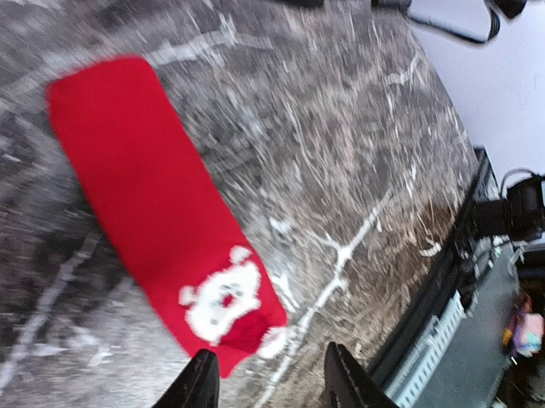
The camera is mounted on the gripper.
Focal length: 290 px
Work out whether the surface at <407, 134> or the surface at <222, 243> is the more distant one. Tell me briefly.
The surface at <407, 134> is further.
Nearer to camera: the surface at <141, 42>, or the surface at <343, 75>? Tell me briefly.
The surface at <141, 42> is nearer.
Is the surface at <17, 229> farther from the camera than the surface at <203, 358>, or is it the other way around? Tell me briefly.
The surface at <17, 229>, it's more distant.
